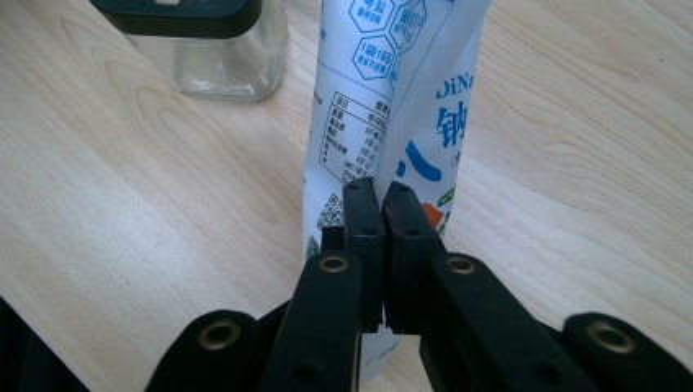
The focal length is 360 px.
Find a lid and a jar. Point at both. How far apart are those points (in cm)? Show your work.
Lid: pixel (164, 18), depth ≈ 14.7 cm
Jar: pixel (213, 41), depth ≈ 16.2 cm
Difference across the image ≈ 1.5 cm
Depth difference = 16.2 - 14.7 = 1.5 cm
Distance = √(difference across the image² + depth difference²) = √(1.5² + 1.5²) = 2.1 cm
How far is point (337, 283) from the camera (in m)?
0.068
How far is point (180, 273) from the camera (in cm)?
20.4
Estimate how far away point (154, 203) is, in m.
0.212
